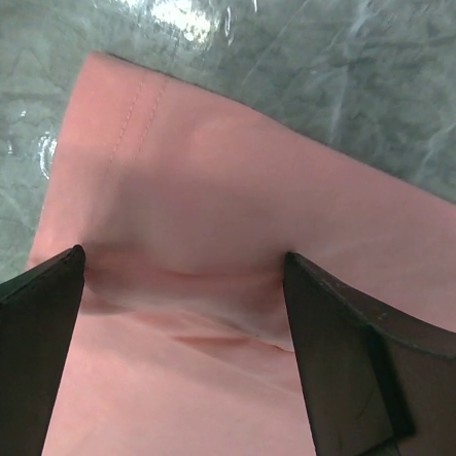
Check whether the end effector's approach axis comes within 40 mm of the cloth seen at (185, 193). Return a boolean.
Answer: true
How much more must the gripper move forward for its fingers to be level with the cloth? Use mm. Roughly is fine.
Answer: roughly 14 mm
